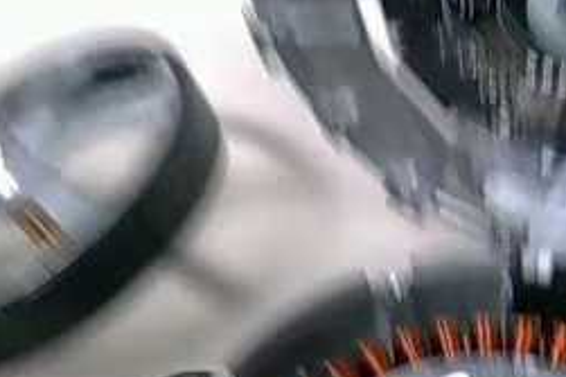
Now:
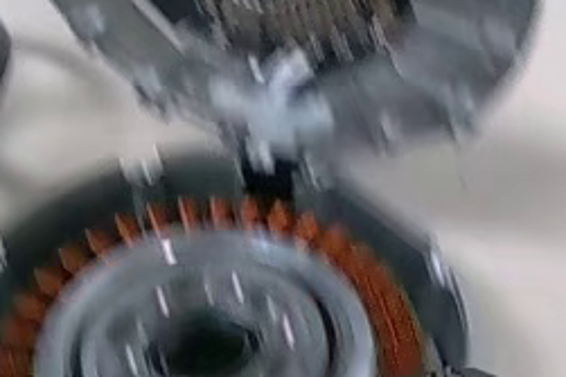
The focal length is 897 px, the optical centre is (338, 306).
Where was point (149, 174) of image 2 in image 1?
[399, 288]
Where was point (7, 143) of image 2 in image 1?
[211, 238]
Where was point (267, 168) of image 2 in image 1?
[543, 279]
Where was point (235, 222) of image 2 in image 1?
[508, 352]
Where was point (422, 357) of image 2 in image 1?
out of view
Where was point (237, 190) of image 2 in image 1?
[503, 306]
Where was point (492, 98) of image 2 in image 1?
out of view
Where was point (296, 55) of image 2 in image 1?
out of view
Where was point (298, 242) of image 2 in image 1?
out of view
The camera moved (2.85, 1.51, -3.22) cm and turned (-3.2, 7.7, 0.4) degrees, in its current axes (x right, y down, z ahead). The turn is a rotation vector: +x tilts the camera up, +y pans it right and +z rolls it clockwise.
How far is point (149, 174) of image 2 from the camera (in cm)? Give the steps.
Same point in image 1: (399, 288)
Lens distortion: small
Without the rotation = (399, 288) rotated by (3.2, -7.7, -0.4) degrees = (278, 238)
Parallax in x = 278 - 149 = 129 px
Pixels from centre = 278 - 338 = -60 px
Depth = (focal length × move right - pixels from centre × move ahead) / parallax = (897 × 2.85 - (-60) × (-3.22)) / 129 = (2556.45 - 193.2) / 129 = 2363.25 / 129 = 18.3 cm
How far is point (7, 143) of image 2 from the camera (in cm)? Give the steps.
Same point in image 1: (211, 238)
Lens distortion: small
Without the rotation = (211, 238) rotated by (3.2, -7.7, -0.4) degrees = (83, 186)
Parallax in x = 83 - 7 = 76 px
Pixels from centre = 83 - 338 = -255 px
Depth = (focal length × move right - pixels from centre × move ahead) / parallax = (897 × 2.85 - (-255) × (-3.22)) / 76 = (2556.45 - 821.1) / 76 = 1735.35 / 76 = 22.8 cm
